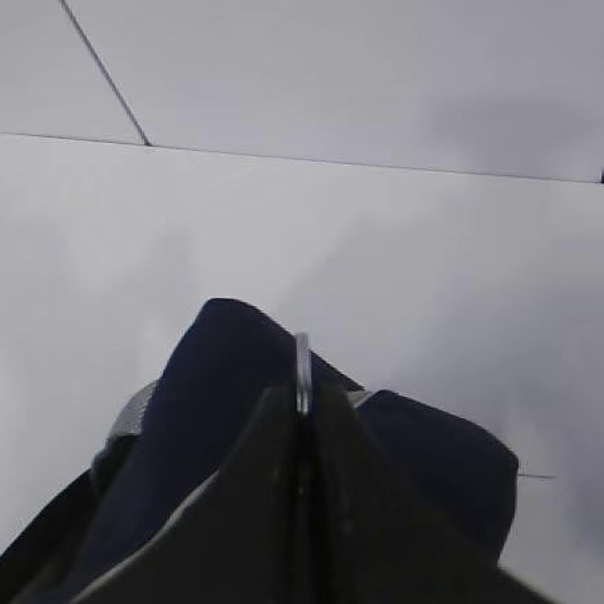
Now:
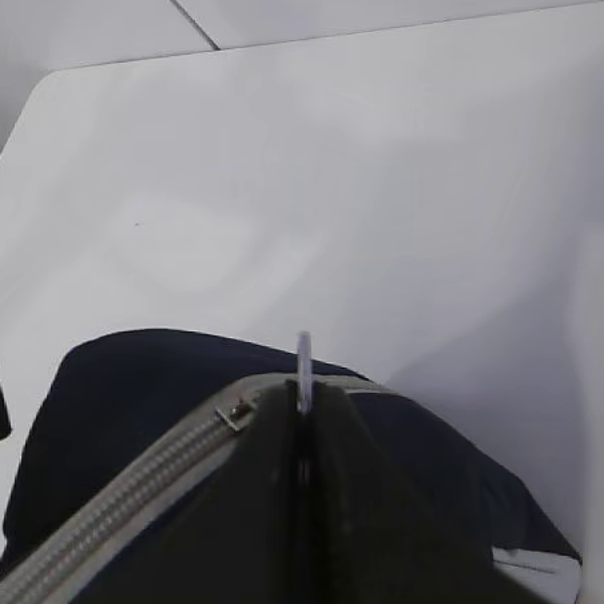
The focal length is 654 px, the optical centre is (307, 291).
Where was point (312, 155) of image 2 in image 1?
[224, 247]
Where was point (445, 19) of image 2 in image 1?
[345, 161]
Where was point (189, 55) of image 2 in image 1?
[117, 145]
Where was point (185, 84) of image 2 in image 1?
[110, 168]
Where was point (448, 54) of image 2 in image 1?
[345, 187]
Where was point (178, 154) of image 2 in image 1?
[96, 227]
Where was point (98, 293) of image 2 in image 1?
out of view
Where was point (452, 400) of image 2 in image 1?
hidden
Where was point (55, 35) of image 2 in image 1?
out of view
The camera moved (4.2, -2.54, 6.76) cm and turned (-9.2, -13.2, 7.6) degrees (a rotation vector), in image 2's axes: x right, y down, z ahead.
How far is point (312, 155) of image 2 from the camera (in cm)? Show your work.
In image 1: (224, 247)
Lens distortion: small
Without the rotation = (224, 247) rotated by (9.2, 13.2, -7.6) degrees = (363, 141)
Shift in x = 363 - 312 = 51 px
Pixels from centre = 363 - 307 = 56 px
Depth = (focal length * move right - pixels from centre * move ahead) / shift = (654 * 4.2 - 56 * 6.76) / 51 = (2746.8 - 378.56) / 51 = 2368.24 / 51 = 46.4 cm
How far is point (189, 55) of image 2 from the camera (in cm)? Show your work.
In image 1: (117, 145)
Lens distortion: small
Without the rotation = (117, 145) rotated by (9.2, 13.2, -7.6) degrees = (243, 56)
Shift in x = 243 - 189 = 54 px
Pixels from centre = 243 - 307 = -64 px
Depth = (focal length * move right - pixels from centre * move ahead) / shift = (654 * 4.2 - (-64) * 6.76) / 54 = (2746.8 - (-432.64)) / 54 = 3179.44 / 54 = 58.9 cm
